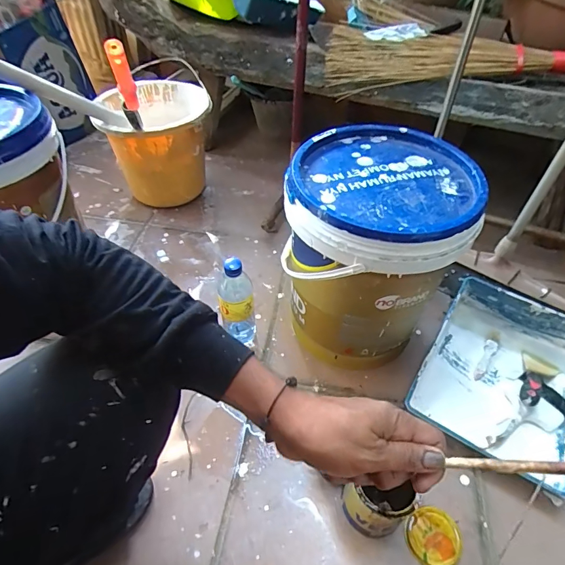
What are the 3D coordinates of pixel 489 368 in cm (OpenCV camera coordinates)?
(40.4, 16.8, 78.9)

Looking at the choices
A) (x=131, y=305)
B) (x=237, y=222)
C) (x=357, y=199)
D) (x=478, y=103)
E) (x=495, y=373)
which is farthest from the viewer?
(x=237, y=222)

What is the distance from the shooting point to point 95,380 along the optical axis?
35.3 cm

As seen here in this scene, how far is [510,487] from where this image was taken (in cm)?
67.6

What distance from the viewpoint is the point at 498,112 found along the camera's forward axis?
0.88 m

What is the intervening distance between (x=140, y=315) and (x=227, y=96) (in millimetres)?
1337

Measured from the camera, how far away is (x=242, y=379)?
0.33m

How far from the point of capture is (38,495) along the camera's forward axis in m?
0.35

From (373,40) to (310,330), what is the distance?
28.95 inches

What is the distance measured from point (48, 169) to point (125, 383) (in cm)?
62.0

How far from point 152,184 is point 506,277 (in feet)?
2.98

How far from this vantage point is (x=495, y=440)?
0.67 m

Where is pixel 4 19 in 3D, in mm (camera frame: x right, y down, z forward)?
(-782, -740, 1135)

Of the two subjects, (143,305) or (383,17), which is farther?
(383,17)

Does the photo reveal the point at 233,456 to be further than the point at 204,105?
No

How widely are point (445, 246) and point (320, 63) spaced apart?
28.11 inches

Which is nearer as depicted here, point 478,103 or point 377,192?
point 377,192

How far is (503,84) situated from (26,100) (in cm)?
102.5

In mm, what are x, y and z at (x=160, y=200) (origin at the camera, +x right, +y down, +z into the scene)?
(-339, -226, 1120)

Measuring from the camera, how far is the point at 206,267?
39.93 inches

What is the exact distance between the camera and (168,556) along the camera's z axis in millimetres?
597

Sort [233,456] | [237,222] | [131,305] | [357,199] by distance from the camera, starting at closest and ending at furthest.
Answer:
1. [131,305]
2. [357,199]
3. [233,456]
4. [237,222]

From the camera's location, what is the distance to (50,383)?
35.6 centimetres
